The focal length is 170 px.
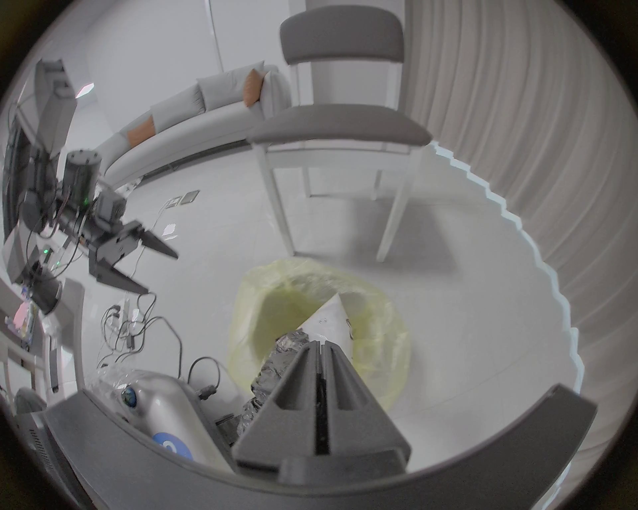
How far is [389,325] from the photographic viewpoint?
24.8cm

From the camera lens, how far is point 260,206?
85.4cm

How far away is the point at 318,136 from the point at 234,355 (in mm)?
413

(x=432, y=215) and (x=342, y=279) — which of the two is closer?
(x=342, y=279)

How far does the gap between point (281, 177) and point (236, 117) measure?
0.777 metres

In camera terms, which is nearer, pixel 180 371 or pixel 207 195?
pixel 180 371

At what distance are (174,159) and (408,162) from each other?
6.622ft

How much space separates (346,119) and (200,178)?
1.401 meters

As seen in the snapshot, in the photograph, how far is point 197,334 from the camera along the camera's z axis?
48.9cm

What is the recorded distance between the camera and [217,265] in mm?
654

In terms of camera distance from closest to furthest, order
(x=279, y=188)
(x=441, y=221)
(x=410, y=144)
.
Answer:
(x=410, y=144) → (x=441, y=221) → (x=279, y=188)

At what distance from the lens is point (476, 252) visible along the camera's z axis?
23.63 inches

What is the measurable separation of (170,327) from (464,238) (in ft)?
4.251

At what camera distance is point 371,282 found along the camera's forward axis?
0.570 meters

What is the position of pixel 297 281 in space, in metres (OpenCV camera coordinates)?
(-0.041, 0.049, 0.327)

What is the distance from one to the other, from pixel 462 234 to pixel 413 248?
0.307 m

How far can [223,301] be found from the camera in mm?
558

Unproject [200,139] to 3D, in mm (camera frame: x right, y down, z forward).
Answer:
(-1061, -1036, 1177)

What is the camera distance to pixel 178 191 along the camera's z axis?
3.601 ft

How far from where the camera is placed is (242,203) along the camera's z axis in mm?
883

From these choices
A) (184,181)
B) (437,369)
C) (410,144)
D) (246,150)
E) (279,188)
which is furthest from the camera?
(246,150)

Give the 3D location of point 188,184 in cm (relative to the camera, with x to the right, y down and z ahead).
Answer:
(-107.8, -58.8, 114.8)

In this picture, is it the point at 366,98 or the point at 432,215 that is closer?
the point at 432,215
